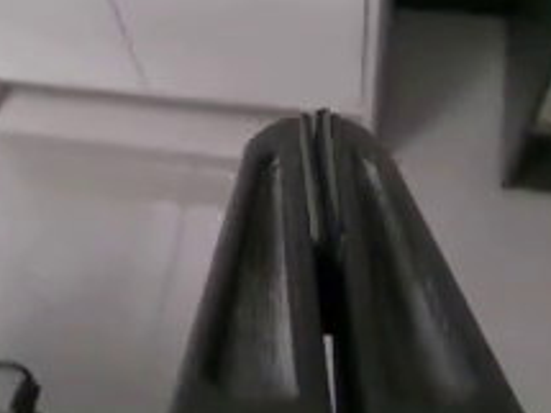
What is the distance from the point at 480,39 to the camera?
126.0cm

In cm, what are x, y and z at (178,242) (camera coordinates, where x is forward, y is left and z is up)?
(117.5, 13.8, -4.9)

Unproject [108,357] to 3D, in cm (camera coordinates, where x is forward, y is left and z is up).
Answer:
(113.0, 22.6, -20.3)

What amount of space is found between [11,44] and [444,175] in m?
0.609

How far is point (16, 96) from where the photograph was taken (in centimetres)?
125.7

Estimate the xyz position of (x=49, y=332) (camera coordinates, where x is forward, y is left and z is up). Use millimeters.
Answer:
(1150, 312, -172)

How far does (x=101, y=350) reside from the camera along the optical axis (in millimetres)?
1135

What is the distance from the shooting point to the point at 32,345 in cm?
114.5

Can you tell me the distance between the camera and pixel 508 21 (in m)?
1.249

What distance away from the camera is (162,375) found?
1.113 m

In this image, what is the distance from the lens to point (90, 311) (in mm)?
1154

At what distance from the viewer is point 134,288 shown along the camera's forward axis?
1.159m

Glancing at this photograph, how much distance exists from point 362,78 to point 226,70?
0.552 ft

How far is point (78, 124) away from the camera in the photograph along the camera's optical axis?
123.1cm
